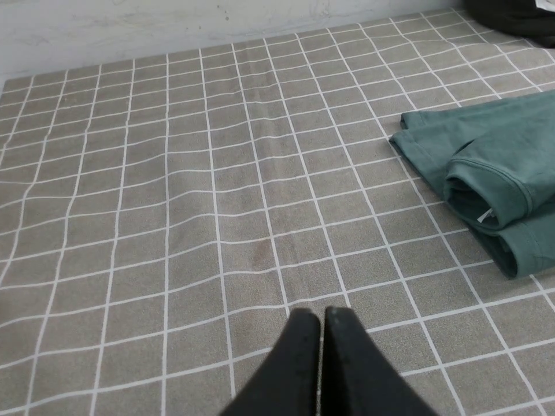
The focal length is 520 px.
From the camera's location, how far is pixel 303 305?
0.401 m

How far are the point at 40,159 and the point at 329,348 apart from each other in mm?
583

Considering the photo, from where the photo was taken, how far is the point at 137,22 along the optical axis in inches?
29.99

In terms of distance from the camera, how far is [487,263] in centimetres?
40.8

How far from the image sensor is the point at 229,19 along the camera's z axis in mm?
772

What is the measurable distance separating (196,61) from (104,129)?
0.592 ft

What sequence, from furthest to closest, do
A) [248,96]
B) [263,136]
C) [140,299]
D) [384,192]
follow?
[248,96] → [263,136] → [384,192] → [140,299]

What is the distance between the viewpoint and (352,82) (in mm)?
648

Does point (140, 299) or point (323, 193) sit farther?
point (323, 193)

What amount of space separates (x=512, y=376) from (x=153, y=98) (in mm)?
530

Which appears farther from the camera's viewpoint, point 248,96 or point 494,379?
point 248,96

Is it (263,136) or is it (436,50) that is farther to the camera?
(436,50)

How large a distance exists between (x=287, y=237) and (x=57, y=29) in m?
0.512

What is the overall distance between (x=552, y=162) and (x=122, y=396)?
0.370m

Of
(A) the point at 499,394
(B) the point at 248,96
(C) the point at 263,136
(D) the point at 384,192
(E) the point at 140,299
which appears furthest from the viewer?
(B) the point at 248,96

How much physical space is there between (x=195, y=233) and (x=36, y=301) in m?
0.139

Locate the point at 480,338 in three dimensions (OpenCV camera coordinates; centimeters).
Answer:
(14.3, 9.2, 35.9)

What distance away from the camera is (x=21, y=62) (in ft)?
2.560

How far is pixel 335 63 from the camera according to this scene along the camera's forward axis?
0.690 meters

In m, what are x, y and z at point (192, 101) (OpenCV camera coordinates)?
(-0.105, -0.133, 0.664)

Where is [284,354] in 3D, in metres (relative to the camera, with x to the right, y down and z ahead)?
(0.001, 0.026, 0.092)

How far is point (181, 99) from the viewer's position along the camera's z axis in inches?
26.49

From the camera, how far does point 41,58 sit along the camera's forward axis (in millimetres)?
780
